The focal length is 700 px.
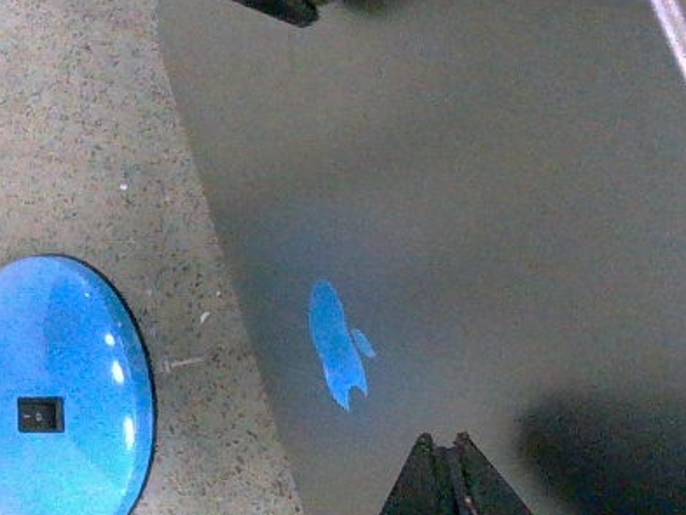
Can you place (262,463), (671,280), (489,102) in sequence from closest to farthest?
(671,280), (489,102), (262,463)

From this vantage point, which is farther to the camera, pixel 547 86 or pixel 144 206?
pixel 144 206

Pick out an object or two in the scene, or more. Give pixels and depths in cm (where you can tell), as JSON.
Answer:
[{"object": "apple logo", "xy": [339, 339]}, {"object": "lid", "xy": [75, 355], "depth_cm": 29.8}]

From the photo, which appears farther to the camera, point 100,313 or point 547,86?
point 100,313

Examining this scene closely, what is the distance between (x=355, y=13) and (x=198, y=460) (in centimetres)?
21.4

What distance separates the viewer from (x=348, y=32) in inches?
4.98

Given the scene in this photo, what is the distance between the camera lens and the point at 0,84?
36.7 centimetres

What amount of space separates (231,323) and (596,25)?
8.72 inches

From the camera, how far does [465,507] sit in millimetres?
77

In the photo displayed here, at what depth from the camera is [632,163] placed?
0.073 m

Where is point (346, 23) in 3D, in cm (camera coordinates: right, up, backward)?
(0.1, 4.1, -12.7)

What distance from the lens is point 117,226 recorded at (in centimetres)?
31.7

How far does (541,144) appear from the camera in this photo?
0.085 metres

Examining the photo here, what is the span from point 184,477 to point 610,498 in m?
0.236

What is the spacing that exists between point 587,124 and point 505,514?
0.146 ft

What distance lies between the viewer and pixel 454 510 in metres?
0.078

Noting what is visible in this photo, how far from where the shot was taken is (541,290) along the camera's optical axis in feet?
0.291

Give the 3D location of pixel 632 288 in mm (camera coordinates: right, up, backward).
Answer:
(32, -3, -76)
